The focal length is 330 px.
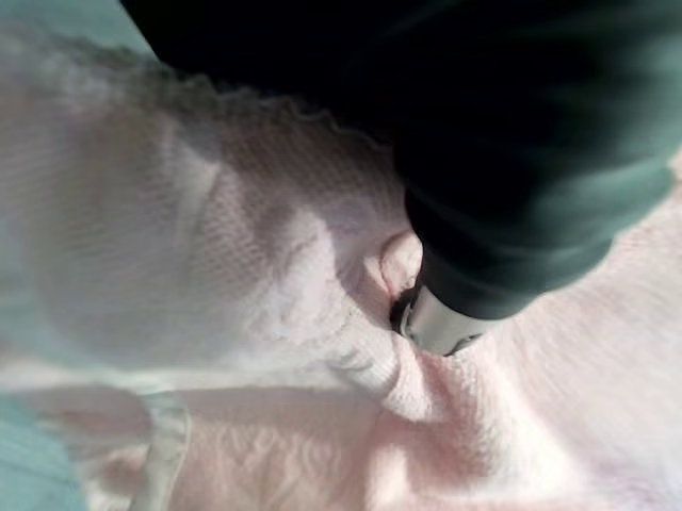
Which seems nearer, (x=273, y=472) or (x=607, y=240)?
(x=607, y=240)

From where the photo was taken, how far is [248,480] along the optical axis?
184mm

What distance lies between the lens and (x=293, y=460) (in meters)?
0.175

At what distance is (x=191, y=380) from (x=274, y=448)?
0.188 ft

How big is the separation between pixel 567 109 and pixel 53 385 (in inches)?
11.93

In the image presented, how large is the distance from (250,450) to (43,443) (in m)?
0.140

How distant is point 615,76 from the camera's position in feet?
0.135

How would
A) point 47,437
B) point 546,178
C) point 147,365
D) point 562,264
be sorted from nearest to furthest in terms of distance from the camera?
point 546,178 → point 562,264 → point 147,365 → point 47,437

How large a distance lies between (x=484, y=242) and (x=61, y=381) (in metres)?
0.285

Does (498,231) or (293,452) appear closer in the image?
(498,231)

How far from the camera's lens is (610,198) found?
0.182ft

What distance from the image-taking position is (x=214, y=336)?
0.150 m

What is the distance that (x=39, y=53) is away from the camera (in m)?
0.131

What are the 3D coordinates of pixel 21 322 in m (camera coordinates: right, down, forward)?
(-0.205, 0.030, 0.207)

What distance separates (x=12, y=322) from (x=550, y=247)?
277 millimetres

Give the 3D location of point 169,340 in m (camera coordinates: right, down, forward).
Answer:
(-0.089, 0.033, 0.166)

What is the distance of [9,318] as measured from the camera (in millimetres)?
187

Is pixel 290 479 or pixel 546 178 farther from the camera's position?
pixel 290 479

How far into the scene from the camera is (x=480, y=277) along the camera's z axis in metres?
0.081

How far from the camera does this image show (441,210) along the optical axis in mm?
82

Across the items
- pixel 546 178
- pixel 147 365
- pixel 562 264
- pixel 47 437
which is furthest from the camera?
pixel 47 437

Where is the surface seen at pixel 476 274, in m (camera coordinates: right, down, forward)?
(0.031, 0.000, 0.081)

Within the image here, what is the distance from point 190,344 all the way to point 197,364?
1.1 centimetres
